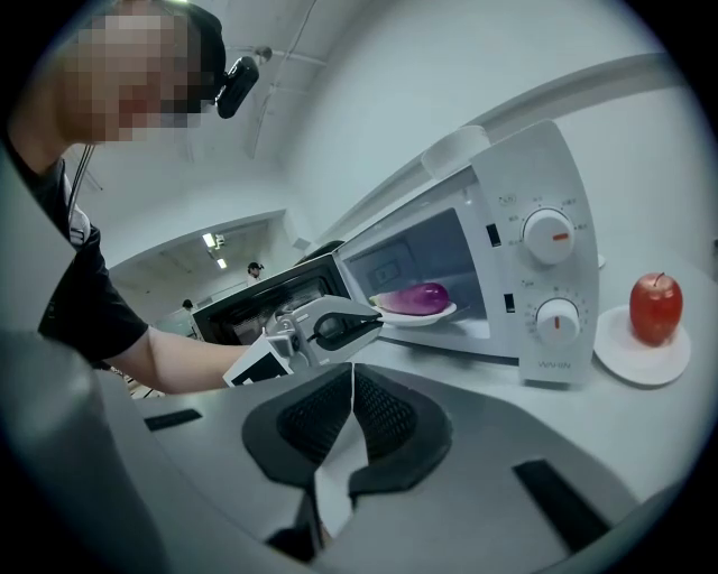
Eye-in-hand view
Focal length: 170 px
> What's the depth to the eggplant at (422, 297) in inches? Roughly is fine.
8 inches
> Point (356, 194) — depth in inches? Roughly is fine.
61 inches
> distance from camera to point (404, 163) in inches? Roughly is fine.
42 inches
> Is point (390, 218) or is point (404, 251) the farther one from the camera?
point (404, 251)
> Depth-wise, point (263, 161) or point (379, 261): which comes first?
point (379, 261)
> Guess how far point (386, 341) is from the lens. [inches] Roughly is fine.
16 inches
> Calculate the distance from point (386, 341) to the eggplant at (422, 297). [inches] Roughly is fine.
9 inches
